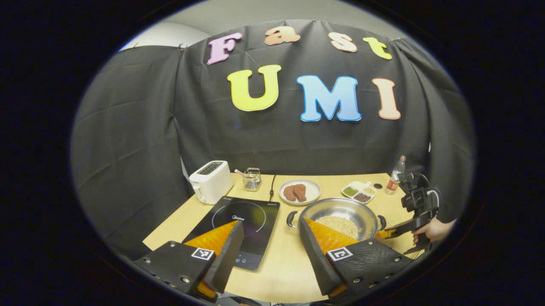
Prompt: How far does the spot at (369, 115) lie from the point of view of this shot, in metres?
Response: about 0.680 metres

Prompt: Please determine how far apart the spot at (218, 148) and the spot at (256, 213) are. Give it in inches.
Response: about 25.6 inches

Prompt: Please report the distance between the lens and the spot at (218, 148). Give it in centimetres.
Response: about 94.3 centimetres

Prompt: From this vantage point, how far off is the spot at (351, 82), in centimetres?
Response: about 61.9 centimetres

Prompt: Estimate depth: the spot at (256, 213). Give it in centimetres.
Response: about 48.6 centimetres

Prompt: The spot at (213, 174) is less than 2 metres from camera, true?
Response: yes

